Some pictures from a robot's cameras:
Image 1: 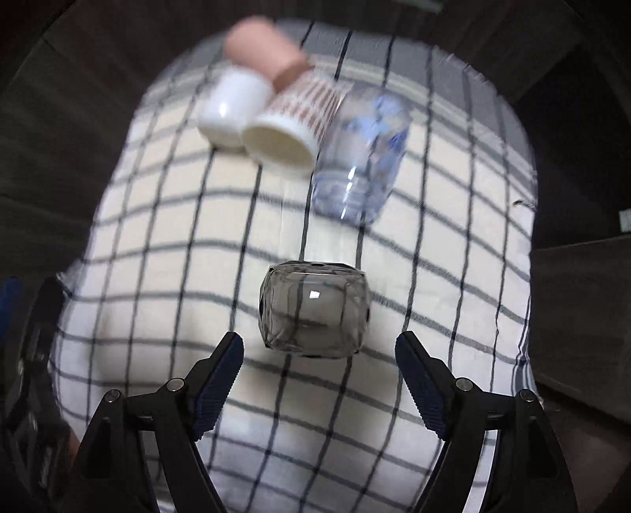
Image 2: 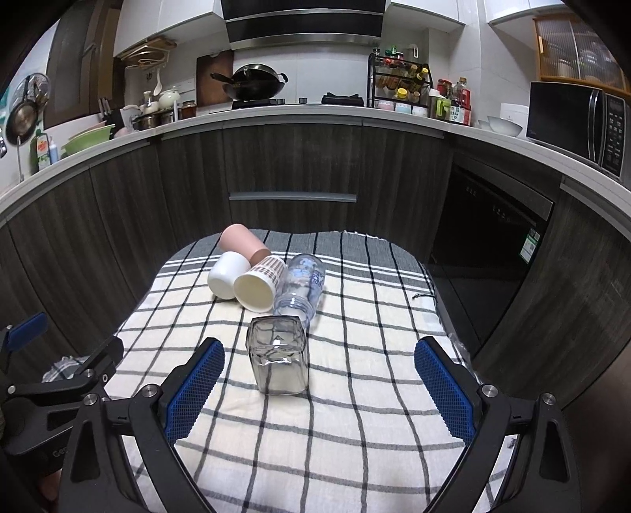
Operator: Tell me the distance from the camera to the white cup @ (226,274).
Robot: The depth is 15in.
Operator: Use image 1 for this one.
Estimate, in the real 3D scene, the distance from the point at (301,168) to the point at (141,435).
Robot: Estimated: 14in.
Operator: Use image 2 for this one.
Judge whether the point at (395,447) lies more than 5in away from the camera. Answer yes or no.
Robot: Yes
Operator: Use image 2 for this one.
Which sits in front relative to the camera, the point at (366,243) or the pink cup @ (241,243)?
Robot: Pretty sure it's the pink cup @ (241,243).
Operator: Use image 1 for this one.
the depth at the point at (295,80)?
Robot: It's about 7in away.
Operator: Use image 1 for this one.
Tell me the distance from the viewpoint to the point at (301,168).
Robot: 8in from the camera.
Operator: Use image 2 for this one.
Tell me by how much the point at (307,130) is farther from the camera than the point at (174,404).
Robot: It's 32in deeper.
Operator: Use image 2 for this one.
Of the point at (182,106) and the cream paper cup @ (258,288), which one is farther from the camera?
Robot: The farther one is the point at (182,106).
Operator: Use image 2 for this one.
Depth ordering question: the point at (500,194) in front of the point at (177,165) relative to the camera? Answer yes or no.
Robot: Yes
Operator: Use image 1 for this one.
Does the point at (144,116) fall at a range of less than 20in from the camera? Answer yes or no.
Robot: Yes
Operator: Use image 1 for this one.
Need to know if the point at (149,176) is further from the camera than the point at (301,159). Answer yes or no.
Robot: Yes
